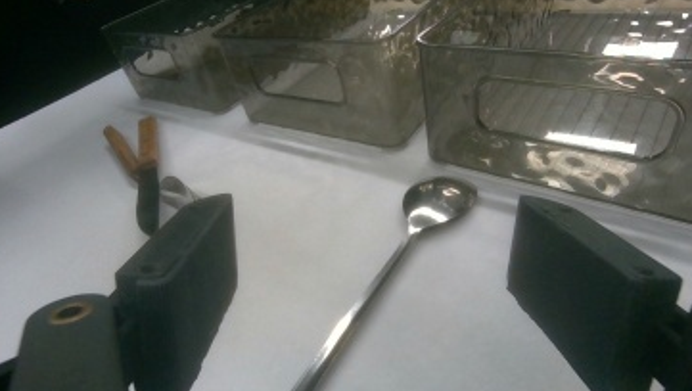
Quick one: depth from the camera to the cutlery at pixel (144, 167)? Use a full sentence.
Measured from the camera, the cutlery at pixel (144, 167) is 30.7 centimeters away.
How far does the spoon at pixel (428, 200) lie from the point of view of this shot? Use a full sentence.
Along the camera's viewing axis, the spoon at pixel (428, 200) is 23.7 centimeters out.
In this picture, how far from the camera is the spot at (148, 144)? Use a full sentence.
Along the camera's viewing axis, the spot at (148, 144) is 33.3 centimeters out.
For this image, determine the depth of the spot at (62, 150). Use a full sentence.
In camera coordinates, the spot at (62, 150) has a depth of 38.7 centimeters.
